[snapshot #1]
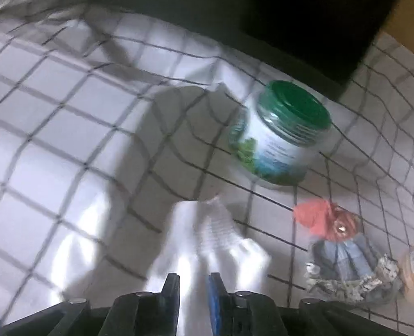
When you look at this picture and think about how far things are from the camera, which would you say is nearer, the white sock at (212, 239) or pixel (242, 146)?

The white sock at (212, 239).

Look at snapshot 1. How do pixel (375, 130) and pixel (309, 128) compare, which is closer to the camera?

Pixel (309, 128).

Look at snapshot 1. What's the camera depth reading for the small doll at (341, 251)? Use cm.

Around 24.4cm.

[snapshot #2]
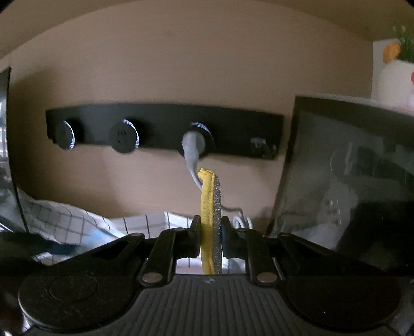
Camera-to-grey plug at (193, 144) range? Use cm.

Around 26.1cm.

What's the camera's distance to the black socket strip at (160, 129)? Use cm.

Around 30.4cm.

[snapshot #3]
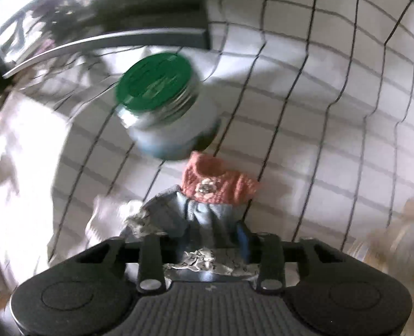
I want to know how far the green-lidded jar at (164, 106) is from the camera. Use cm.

Around 13.6cm.

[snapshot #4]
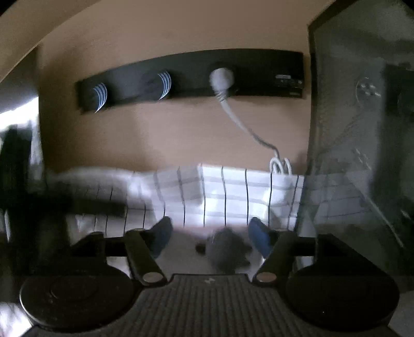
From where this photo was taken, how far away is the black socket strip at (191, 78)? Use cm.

Around 29.5cm.

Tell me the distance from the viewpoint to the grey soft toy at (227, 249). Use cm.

Around 35.1cm.

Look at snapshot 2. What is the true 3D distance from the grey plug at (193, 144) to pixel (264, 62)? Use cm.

Around 16.9cm.

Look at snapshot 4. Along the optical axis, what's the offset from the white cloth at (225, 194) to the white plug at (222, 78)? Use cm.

Around -13.2cm.

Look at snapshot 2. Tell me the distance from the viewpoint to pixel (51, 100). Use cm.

Around 30.7cm.

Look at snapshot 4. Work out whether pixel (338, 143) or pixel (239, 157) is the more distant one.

Pixel (239, 157).

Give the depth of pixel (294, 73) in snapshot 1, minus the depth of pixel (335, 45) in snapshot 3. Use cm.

13.4cm.

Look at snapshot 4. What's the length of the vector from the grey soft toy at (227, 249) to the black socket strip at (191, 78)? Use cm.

Around 31.6cm.

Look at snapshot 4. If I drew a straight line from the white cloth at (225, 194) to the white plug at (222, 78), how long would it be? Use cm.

Around 21.8cm.

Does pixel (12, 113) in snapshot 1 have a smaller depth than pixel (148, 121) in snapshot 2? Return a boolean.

True

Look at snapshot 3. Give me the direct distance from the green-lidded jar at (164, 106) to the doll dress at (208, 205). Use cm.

Around 7.3cm.

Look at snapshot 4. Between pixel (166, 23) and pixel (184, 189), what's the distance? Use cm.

Around 32.7cm.

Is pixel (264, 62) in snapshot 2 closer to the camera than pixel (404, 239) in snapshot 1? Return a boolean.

True

